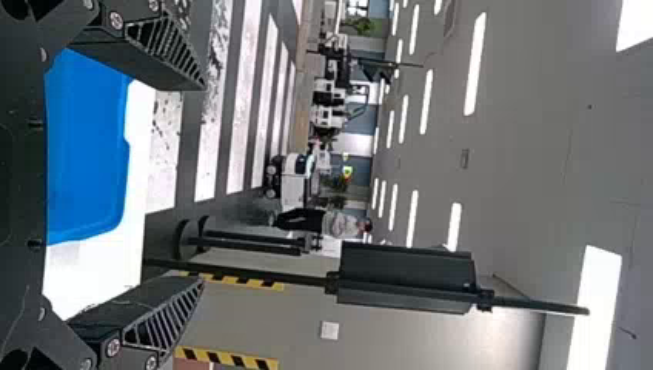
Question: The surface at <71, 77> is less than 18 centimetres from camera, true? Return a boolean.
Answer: False

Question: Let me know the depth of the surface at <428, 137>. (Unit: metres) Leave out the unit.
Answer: 5.905

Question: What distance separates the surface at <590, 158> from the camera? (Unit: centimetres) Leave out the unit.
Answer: 209.7

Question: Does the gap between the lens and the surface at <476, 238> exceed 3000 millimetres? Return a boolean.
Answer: True

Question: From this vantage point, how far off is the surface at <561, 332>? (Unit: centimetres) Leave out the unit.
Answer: 215.8

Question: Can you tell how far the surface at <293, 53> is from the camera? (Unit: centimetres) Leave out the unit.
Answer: 589.3

